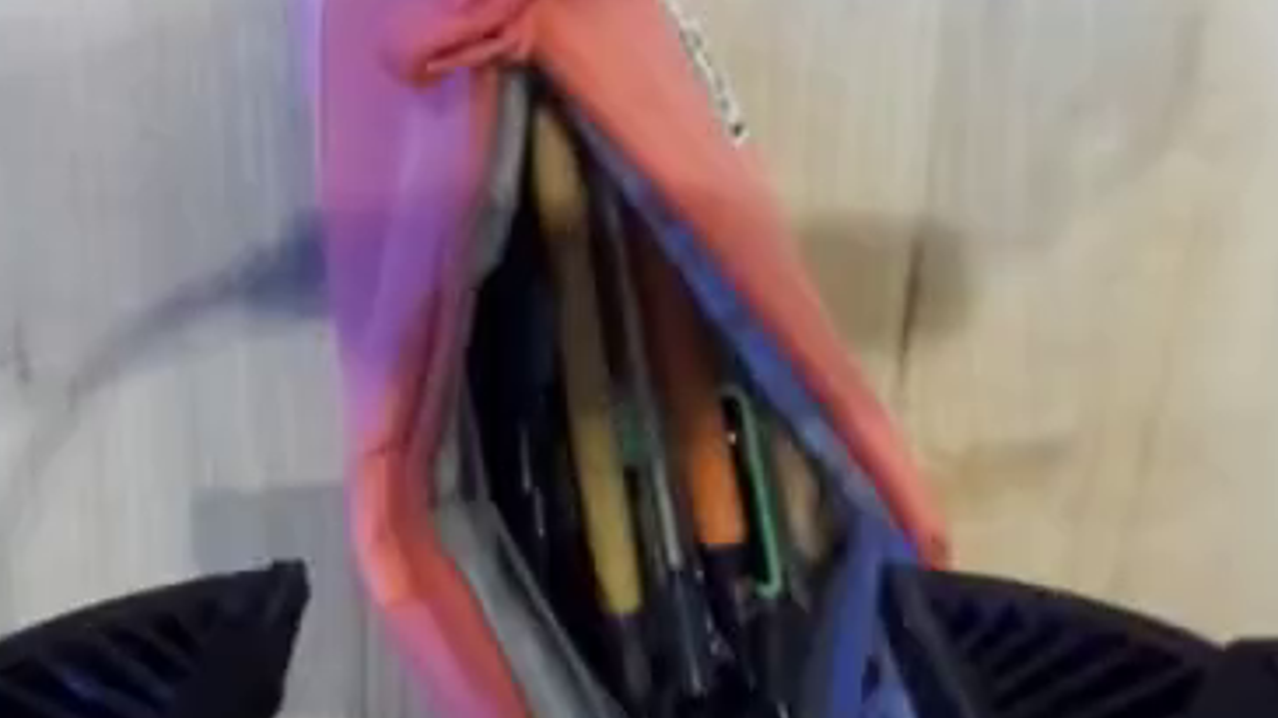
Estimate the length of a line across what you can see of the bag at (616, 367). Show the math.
True size ≈ 8.9 cm
Edge pixels: (352, 469), (813, 292)
Apparent size = sqrt((813 - 352)^2 + (469 - 292)^2) = 494 px
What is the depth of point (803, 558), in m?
0.29
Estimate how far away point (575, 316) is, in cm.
27.1
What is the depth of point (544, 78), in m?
0.21
